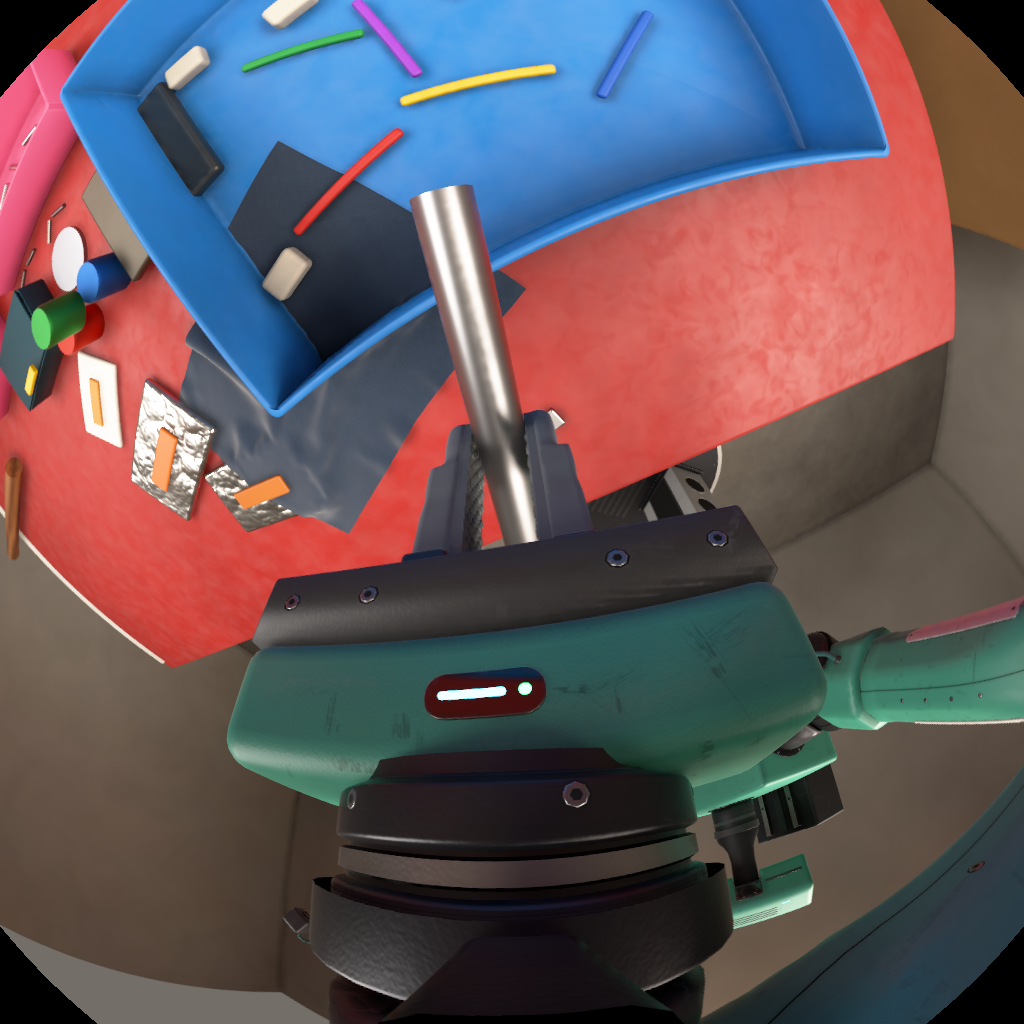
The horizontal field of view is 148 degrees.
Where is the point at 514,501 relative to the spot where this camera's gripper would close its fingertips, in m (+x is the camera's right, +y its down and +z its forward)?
(0.005, 0.026, -0.003)

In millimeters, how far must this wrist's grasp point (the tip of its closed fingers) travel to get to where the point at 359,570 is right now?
95

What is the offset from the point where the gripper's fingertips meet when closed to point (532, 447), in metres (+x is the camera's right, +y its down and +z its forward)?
(0.011, 0.009, -0.029)

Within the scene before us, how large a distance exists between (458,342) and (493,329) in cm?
1.2

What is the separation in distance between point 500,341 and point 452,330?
16mm

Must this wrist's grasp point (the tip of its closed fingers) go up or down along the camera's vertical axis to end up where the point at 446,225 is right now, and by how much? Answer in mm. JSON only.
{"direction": "up", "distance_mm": 52}

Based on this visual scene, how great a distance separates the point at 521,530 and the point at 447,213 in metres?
0.124

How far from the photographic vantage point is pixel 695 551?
0.069 metres

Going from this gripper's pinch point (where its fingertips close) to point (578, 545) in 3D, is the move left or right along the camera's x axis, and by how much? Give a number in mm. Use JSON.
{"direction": "right", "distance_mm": 17}

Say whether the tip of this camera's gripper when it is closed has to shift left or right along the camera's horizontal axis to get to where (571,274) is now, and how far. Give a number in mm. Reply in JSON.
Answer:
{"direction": "right", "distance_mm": 62}

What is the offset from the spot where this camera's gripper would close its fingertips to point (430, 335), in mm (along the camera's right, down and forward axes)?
(-80, -150, 212)

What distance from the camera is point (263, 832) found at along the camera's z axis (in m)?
1.666

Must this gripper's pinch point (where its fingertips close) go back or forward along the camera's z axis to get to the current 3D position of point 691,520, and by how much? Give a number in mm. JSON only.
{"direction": "back", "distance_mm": 86}

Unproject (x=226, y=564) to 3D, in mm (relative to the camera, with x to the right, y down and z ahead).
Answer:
(-520, 96, 590)

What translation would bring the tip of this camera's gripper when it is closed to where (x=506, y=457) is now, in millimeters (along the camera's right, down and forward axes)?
(2, 10, -17)

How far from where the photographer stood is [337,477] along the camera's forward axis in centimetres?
47.9

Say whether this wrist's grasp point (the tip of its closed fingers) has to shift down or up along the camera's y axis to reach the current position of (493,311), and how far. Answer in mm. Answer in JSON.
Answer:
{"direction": "up", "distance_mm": 32}

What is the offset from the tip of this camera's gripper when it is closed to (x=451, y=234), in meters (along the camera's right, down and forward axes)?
(-0.014, -0.049, -0.068)

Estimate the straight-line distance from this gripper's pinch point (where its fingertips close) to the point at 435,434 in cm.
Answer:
30.8

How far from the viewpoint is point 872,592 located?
1.313 m
